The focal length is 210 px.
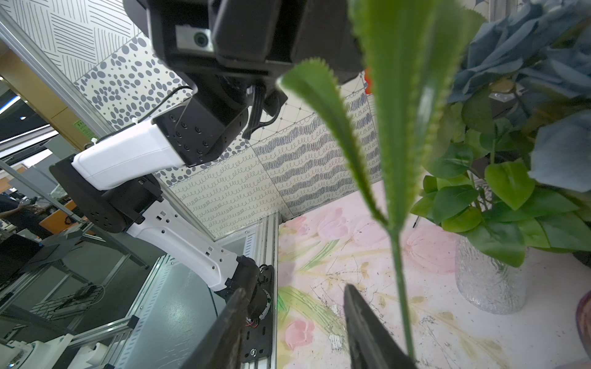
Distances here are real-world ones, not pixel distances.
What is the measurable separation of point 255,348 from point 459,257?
416mm

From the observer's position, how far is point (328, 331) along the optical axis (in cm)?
40.4

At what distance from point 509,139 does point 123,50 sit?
2.366 feet

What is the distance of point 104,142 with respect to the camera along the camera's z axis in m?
0.248

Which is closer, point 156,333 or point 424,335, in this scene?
point 424,335

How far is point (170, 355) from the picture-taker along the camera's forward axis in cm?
52.4

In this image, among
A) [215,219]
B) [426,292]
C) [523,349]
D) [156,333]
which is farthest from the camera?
[215,219]

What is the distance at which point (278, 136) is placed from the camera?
0.608 metres

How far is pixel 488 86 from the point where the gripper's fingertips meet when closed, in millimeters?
212

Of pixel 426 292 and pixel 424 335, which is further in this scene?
pixel 426 292

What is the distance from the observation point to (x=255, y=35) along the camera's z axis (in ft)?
0.234

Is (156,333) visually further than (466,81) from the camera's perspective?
Yes

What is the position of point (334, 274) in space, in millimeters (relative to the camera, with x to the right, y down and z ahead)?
(98, 206, 487)

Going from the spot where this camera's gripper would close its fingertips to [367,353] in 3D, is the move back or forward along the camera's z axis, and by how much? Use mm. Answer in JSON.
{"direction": "back", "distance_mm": 28}

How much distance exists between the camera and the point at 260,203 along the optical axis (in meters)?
0.736

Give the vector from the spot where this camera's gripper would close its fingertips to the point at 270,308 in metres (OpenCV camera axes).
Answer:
(-0.053, 0.232, 0.393)

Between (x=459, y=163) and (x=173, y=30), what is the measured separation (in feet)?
0.919

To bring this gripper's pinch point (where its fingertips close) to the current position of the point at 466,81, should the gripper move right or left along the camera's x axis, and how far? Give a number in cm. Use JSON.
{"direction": "right", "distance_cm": 14.2}

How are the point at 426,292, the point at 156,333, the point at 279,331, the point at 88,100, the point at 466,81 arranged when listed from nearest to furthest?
the point at 466,81
the point at 426,292
the point at 279,331
the point at 88,100
the point at 156,333

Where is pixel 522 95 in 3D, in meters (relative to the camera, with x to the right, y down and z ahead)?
(0.206, -0.071, 0.185)

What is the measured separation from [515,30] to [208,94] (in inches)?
9.56

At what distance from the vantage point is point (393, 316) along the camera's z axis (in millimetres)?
374

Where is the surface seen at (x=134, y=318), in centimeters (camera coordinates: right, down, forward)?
(-50.9, 41.3, 66.2)

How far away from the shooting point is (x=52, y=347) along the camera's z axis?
26.51 inches

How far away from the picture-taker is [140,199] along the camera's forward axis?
345 millimetres

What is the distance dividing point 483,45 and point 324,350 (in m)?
0.462

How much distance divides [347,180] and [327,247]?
24.6cm
